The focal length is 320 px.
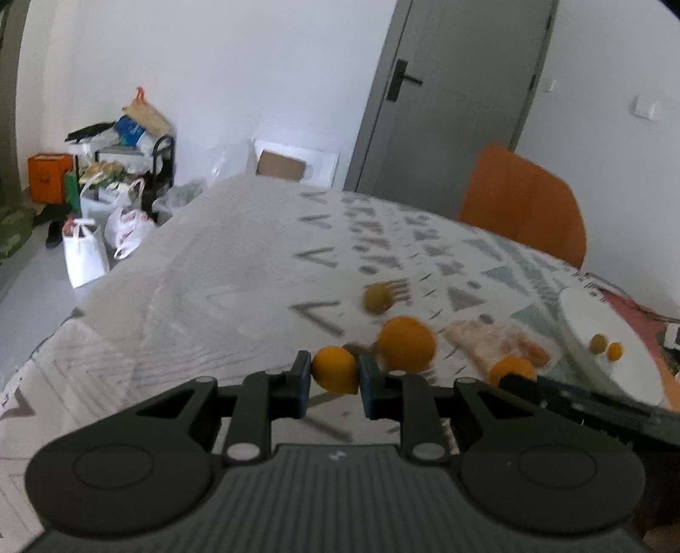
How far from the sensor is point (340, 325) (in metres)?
0.244

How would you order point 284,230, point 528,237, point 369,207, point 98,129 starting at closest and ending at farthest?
1. point 284,230
2. point 369,207
3. point 528,237
4. point 98,129

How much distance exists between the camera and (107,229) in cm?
117.7

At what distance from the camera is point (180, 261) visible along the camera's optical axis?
0.842 feet

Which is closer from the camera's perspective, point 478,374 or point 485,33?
point 478,374

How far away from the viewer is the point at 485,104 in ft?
4.571

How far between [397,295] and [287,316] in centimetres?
11.2

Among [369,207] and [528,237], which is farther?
[528,237]

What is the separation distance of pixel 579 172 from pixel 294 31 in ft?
4.947

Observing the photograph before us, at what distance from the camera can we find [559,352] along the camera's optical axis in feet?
0.932

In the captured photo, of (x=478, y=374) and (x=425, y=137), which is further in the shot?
(x=425, y=137)

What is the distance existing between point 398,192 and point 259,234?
151.3 centimetres

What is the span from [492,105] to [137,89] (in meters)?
1.994

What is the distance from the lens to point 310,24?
1.179 meters

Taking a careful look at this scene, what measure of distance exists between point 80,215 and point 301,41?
1598 mm

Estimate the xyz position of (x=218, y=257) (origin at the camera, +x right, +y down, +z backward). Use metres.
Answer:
(-0.110, -0.025, -0.276)

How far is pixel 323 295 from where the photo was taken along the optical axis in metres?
0.267

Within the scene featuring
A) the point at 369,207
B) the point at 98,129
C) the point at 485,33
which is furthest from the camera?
the point at 98,129

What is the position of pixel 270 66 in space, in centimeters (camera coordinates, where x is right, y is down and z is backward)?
(-34.0, -111.1, -130.5)

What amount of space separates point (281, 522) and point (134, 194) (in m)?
1.650

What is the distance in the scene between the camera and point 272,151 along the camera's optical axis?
1554mm

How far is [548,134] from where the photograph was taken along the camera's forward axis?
123.3cm

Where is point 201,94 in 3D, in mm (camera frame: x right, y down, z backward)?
(-735, -1022, -1363)
